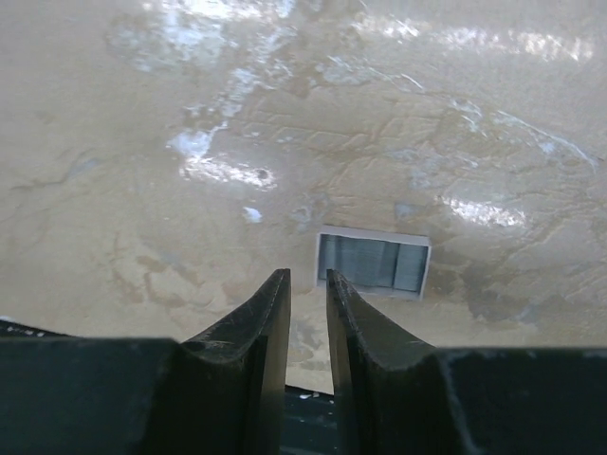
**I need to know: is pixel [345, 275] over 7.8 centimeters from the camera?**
Yes.

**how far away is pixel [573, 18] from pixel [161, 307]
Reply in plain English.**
~24.9 centimeters

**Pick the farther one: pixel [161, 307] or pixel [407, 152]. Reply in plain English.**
Pixel [161, 307] sits farther back.

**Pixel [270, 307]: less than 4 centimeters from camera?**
No.

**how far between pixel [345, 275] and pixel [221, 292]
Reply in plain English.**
Best guess: 7.6 centimeters.

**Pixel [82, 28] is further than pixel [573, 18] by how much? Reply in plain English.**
3.5 centimeters, approximately.

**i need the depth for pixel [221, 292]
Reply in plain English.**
About 21.7 centimeters.

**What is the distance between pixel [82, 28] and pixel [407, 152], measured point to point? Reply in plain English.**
Around 16.8 centimeters.

